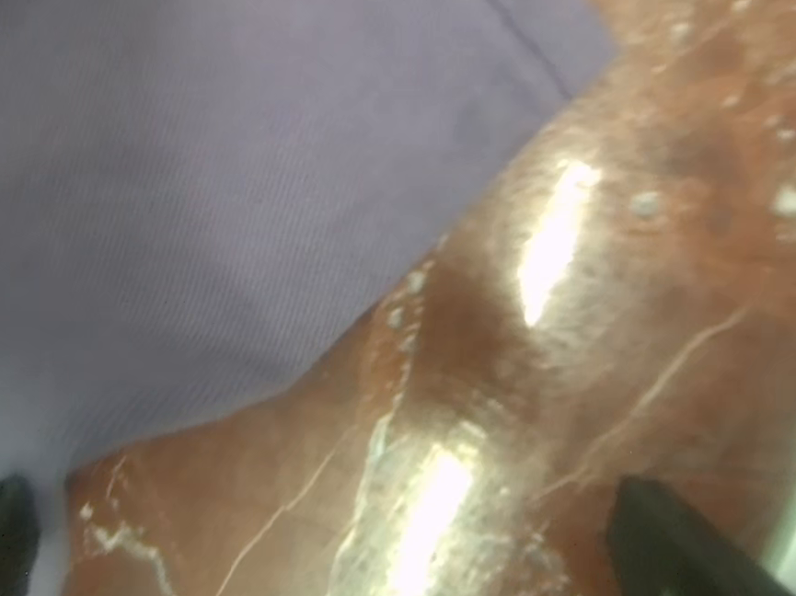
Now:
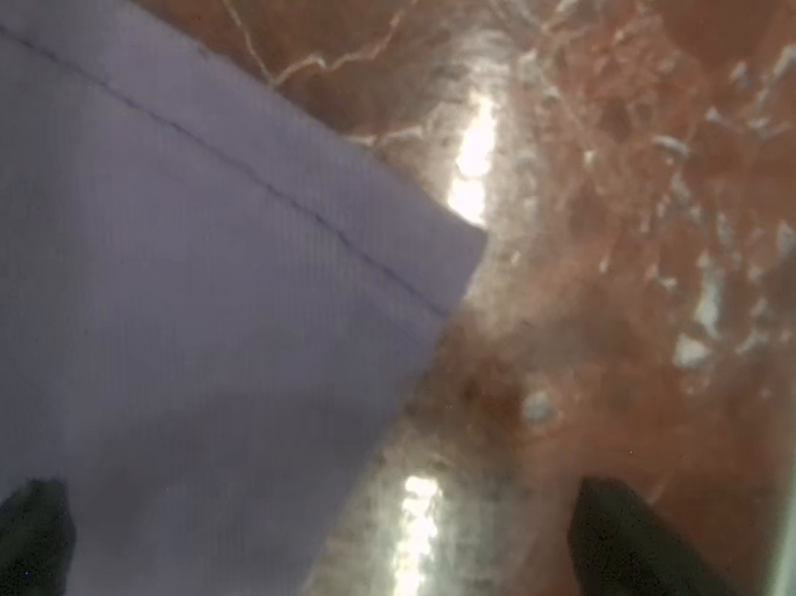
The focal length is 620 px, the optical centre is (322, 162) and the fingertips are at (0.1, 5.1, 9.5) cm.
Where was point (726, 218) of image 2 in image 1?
out of view
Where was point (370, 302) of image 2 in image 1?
[511, 68]
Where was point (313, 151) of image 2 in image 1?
out of view
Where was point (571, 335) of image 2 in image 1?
[688, 152]
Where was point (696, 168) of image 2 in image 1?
out of view
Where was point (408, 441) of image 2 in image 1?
[523, 196]
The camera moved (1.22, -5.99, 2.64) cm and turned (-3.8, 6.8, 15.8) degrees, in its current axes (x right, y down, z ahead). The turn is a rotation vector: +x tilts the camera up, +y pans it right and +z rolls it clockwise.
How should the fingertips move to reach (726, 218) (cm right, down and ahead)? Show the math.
In image 1: out of view, so can't triangulate
Depth by eye ~ 11.4 cm
Right of the camera = (x - centre x) * depth / focal length = (726 - 322) * 11.4 / 620 = 7.4 cm
Down from the camera = (y - centre y) * depth / focal length = (218 - 162) * 11.4 / 620 = 1.0 cm
Offset = (right, down, depth) - fingertips = (7.4, 1.0, 11.4) - (0.1, 5.1, 9.5) = (7.3, -4.1, 1.9) cm
Between the fingers? no
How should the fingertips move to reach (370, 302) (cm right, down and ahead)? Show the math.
In image 1: (511, 68)
Lens distortion: small
With the camera's turn undone = (511, 68) rotated by (3.8, -6.8, -15.8) degrees = (398, -9)
Parallax in y = -9 - 302 = -311 px
Pixels from centre = -9 - 162 = -171 px
Depth = (focal length * move down - pixels from centre * move ahead) / parallax = (620 * (-5.99) - (-171) * 2.64) / (-311) = (-3713.8 - (-451.44)) / (-311) = -3262.36 / (-311) = 10.5 cm
Right of the camera ~ 0.8 cm
Down from the camera ~ 2.2 cm
Offset = (right, down, depth) - fingertips = (0.8, 2.2, 10.5) - (0.1, 5.1, 9.5) = (0.7, -2.9, 1.0) cm
Between the fingers? no
